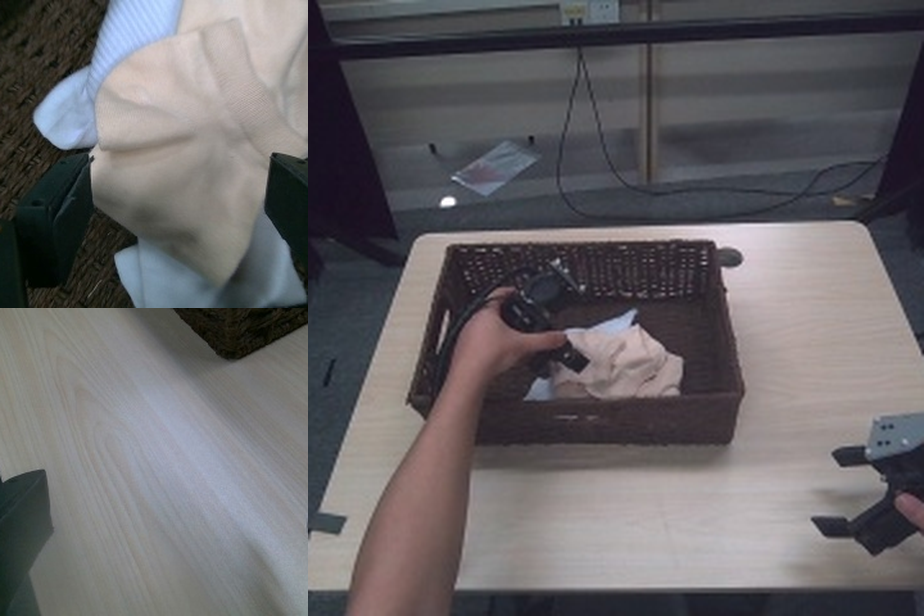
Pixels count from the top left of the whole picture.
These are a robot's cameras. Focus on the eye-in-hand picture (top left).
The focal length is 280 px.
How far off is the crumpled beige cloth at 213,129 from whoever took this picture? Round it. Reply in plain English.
Estimated at 13 centimetres.
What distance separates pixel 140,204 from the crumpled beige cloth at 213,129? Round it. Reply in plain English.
About 5 centimetres.
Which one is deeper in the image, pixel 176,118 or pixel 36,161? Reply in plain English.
Looks like pixel 36,161.
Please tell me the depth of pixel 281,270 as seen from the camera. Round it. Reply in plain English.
14 centimetres from the camera.
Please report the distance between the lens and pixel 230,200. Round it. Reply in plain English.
Looks like 13 centimetres.
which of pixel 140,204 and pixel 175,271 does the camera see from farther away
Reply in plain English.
Probably pixel 175,271.
